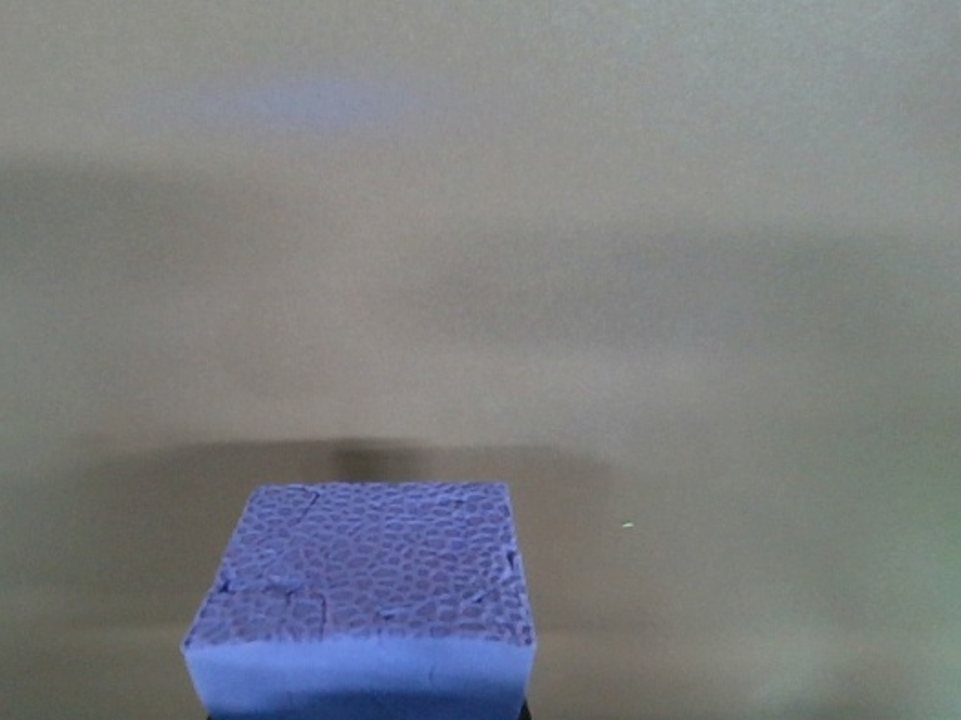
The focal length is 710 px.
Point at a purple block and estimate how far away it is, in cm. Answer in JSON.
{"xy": [359, 644], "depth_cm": 12.2}
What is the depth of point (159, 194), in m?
0.182
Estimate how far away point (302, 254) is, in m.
0.193
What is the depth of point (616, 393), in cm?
22.2
